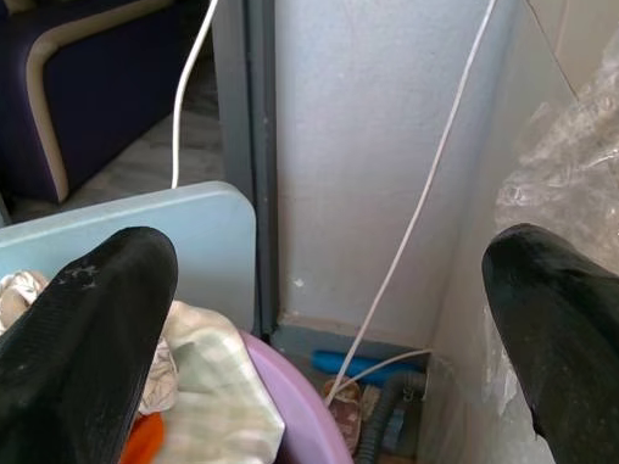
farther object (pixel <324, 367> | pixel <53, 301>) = pixel <324, 367>
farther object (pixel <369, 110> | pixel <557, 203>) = pixel <369, 110>
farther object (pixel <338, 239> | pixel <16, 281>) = pixel <338, 239>
